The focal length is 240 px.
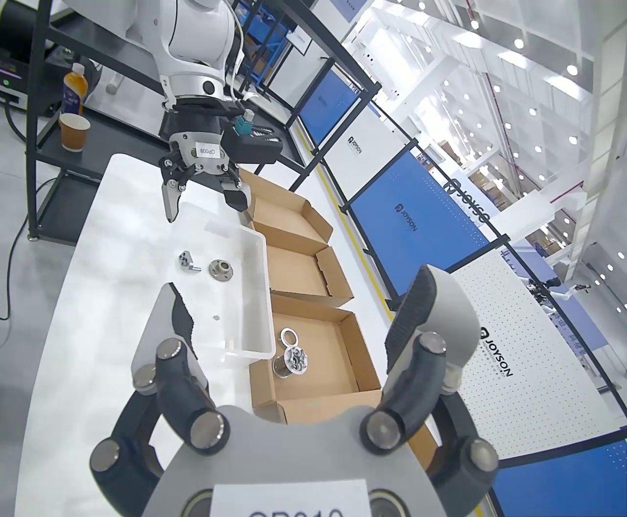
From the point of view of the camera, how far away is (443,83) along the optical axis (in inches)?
198.36

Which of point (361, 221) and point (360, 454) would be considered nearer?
point (360, 454)

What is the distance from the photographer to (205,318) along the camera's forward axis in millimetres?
435

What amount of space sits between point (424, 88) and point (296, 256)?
5922 millimetres

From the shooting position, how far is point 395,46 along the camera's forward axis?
494.5 centimetres

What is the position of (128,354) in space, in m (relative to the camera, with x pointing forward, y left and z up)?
(0.333, 0.251, -0.142)

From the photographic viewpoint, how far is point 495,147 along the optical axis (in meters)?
5.039

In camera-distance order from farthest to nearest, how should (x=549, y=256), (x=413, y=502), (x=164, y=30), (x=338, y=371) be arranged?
1. (x=549, y=256)
2. (x=338, y=371)
3. (x=164, y=30)
4. (x=413, y=502)

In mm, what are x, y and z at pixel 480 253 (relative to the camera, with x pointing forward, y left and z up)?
(2179, -1667, 18)

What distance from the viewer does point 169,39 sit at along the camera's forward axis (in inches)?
9.48

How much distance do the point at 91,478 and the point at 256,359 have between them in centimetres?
23.8

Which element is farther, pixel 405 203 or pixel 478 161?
pixel 478 161

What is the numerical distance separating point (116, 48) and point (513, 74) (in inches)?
205.34

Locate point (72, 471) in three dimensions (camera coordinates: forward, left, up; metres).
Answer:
(0.232, 0.255, -0.237)

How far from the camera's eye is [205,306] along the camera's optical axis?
45.0 centimetres

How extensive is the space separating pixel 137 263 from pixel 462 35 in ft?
19.831

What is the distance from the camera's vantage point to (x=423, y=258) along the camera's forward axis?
8.903 ft

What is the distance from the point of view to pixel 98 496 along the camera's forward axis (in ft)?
0.767

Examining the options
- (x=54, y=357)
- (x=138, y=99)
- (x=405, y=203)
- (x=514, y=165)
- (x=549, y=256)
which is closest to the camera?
(x=54, y=357)

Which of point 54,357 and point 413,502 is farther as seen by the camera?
point 54,357

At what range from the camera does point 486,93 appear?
4.279 m

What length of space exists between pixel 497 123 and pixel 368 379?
633.7 centimetres

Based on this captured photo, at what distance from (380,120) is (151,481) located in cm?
480.8
